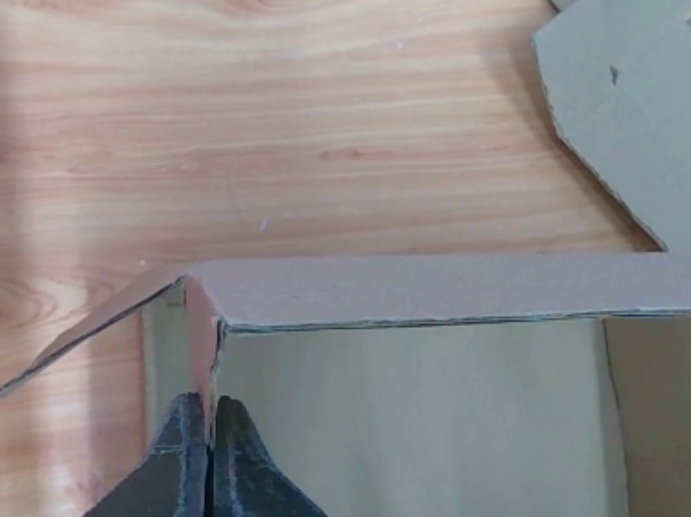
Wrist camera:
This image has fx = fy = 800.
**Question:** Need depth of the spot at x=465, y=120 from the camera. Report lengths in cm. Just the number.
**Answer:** 45.4

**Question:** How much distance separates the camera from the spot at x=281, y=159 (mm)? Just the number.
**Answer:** 420

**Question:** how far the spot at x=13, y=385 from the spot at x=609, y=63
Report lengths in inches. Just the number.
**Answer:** 14.4

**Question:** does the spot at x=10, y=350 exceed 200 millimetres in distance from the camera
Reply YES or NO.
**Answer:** YES.

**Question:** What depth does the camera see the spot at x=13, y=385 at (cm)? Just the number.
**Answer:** 36.0

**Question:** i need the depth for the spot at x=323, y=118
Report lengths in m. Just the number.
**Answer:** 0.431

